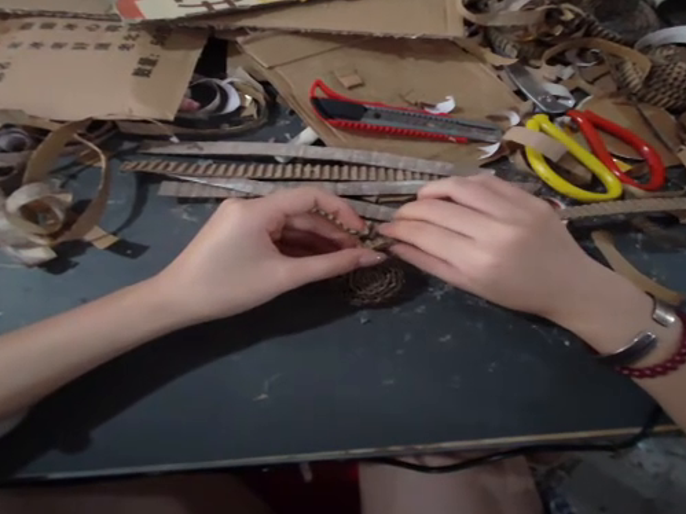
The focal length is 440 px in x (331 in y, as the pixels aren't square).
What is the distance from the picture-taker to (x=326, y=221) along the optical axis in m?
0.250

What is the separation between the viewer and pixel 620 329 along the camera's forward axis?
0.734 feet

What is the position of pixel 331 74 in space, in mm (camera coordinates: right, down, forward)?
(-9, -186, 314)

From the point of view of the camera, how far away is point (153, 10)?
0.295 meters

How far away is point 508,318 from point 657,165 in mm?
197

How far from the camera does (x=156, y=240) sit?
11.44 inches

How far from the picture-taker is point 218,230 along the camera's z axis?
217 millimetres

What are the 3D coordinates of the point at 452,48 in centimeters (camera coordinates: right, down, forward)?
(9.2, -23.4, 33.5)

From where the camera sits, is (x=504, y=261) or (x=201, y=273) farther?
(x=201, y=273)

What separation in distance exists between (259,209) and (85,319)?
0.103m

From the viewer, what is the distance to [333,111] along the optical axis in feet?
0.945

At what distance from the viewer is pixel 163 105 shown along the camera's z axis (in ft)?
0.956

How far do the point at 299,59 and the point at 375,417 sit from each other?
32.8 centimetres

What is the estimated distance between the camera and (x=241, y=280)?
22.1 centimetres

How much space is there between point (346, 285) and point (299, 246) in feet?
0.134

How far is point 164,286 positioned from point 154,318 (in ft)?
0.066

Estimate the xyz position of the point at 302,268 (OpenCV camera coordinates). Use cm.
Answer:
(-2.1, 0.6, 22.9)

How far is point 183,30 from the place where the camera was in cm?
32.1

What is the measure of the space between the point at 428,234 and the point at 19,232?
22.8 centimetres
